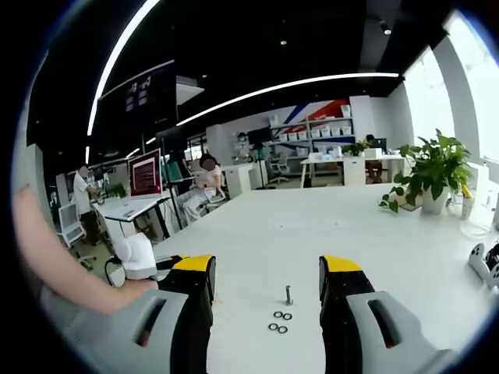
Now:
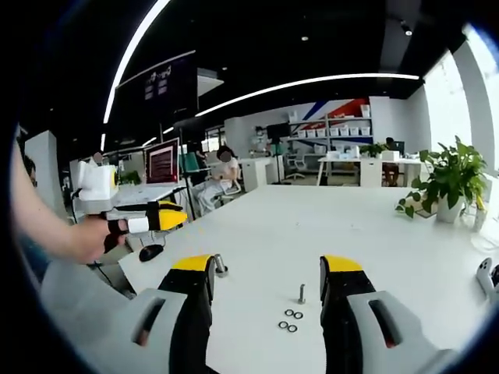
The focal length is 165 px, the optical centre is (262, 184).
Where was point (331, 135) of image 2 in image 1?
[313, 137]
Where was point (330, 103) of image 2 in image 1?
[311, 105]
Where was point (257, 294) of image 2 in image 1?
[246, 299]
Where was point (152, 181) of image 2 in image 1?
[136, 193]
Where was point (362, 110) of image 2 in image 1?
[343, 110]
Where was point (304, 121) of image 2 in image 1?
[285, 125]
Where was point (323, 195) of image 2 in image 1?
[307, 197]
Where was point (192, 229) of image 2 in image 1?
[179, 239]
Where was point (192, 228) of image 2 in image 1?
[180, 238]
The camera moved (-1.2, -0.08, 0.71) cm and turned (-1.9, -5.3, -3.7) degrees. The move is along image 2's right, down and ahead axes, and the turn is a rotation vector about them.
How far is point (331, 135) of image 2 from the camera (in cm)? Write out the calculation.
Match in image 1: (313, 137)
Lens distortion: too large to triangulate
Estimated depth: about 535.4 cm
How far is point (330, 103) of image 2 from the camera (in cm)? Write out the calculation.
Match in image 1: (311, 105)
Lens distortion: too large to triangulate
Estimated depth: about 509.7 cm
